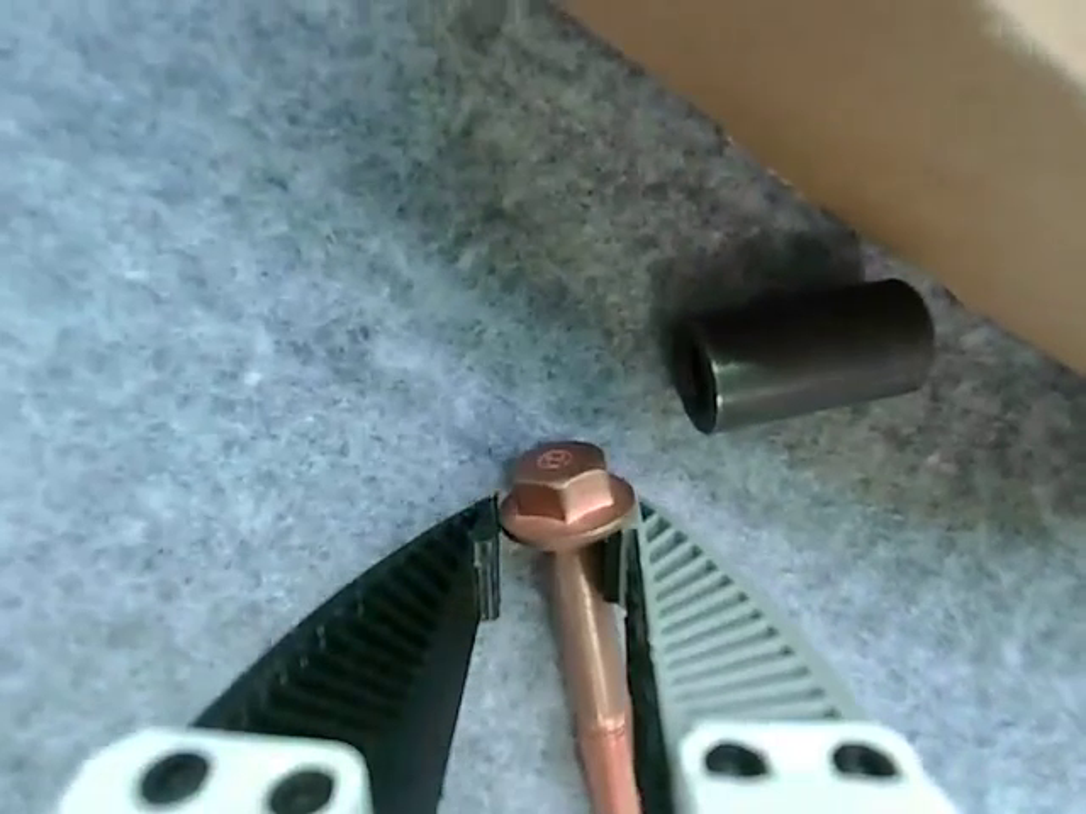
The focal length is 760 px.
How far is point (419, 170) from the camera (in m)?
0.11
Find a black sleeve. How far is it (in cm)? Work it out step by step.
Pixel: (803, 353)
Endpoints: (789, 288), (814, 411)
Apparent span = sqrt((814 - 789)^2 + (411 - 288)^2) = 126 px
True span ≈ 1.8 cm
Depth = focal length * true span / apparent span = 760 * 1.8 / 126 = 10.9 cm
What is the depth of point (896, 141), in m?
0.08
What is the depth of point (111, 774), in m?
0.07
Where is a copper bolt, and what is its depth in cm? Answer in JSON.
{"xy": [570, 502], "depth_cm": 10.7}
